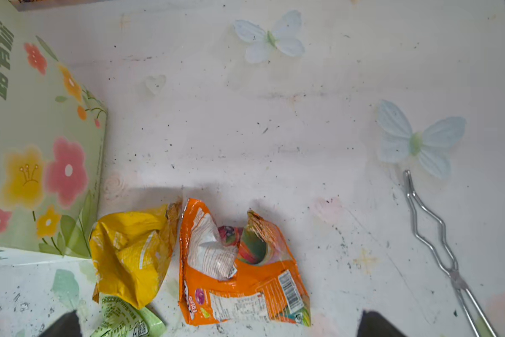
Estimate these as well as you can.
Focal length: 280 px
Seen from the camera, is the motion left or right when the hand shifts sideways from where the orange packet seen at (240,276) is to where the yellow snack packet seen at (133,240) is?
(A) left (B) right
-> A
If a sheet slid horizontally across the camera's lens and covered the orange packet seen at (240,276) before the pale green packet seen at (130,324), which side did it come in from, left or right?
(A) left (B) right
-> B
